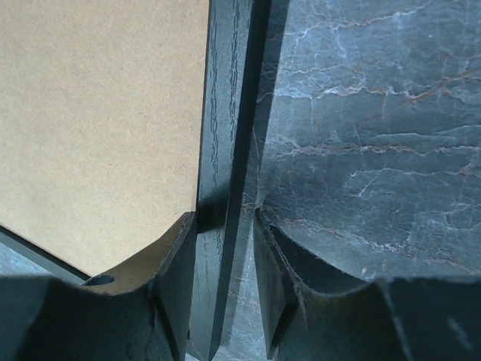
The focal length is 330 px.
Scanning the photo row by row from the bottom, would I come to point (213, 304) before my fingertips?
Yes.
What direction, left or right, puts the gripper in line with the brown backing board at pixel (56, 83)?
Left, no doubt.
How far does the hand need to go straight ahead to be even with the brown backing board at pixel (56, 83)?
It's 2.3 in.
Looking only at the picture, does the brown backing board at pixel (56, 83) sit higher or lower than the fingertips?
The brown backing board at pixel (56, 83) is higher in the picture.
